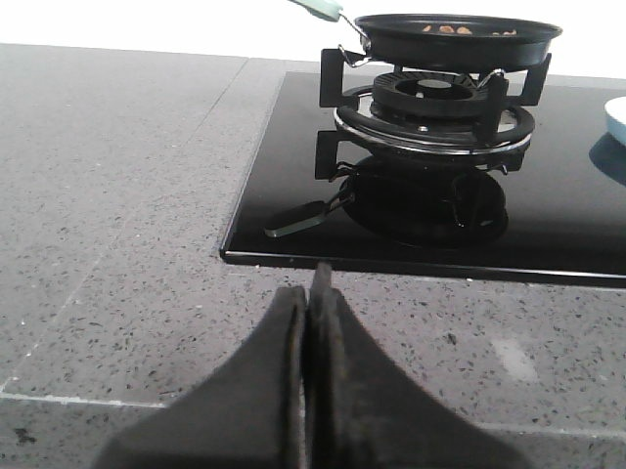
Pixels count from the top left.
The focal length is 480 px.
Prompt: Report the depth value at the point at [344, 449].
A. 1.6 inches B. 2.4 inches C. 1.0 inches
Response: B

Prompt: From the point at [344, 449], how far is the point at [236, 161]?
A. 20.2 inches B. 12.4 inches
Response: B

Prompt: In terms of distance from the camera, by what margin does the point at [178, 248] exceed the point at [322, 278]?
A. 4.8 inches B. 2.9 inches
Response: A

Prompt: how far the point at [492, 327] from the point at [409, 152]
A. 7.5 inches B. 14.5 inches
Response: A

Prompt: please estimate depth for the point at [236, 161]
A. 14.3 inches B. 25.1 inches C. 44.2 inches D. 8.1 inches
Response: A

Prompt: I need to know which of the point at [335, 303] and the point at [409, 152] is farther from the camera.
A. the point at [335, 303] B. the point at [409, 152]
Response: B

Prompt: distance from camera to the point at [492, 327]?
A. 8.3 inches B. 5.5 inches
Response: A

